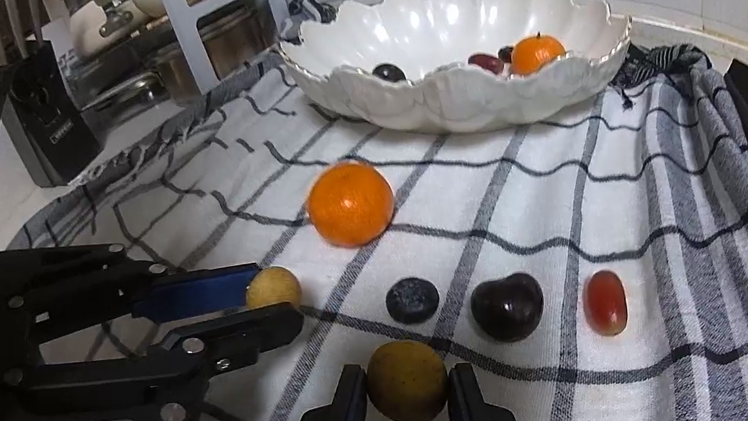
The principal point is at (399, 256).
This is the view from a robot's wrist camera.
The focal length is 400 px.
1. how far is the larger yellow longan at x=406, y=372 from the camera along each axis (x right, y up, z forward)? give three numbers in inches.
0.0, -1.2, 4.5
